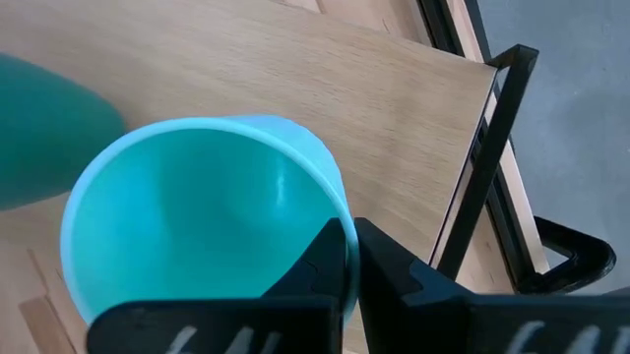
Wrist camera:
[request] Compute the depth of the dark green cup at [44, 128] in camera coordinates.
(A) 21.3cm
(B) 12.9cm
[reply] B
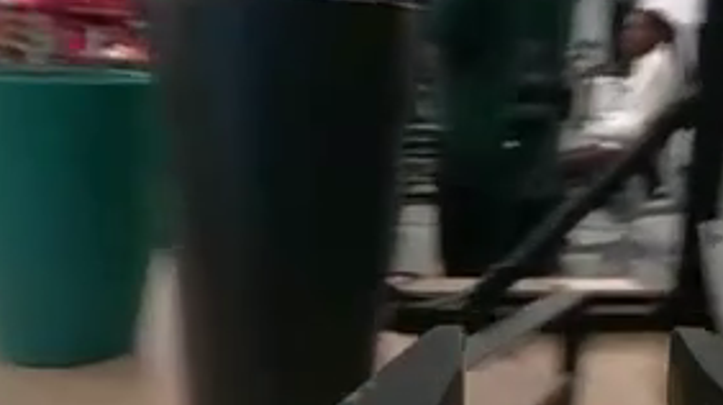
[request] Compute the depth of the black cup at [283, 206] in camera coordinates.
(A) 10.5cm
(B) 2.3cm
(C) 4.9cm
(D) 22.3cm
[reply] D
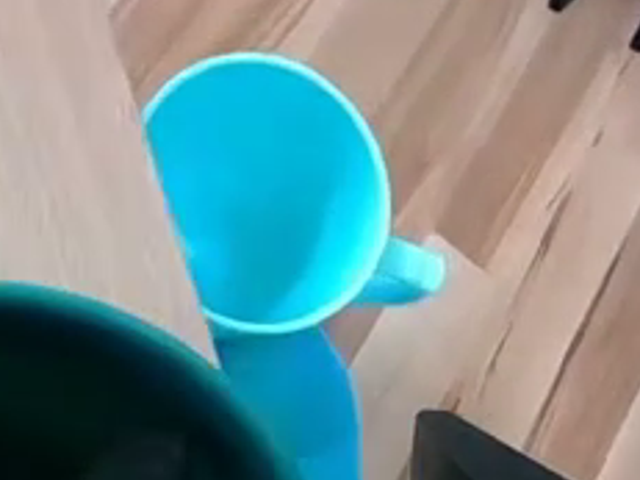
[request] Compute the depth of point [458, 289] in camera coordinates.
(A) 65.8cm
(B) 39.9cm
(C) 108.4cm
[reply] B
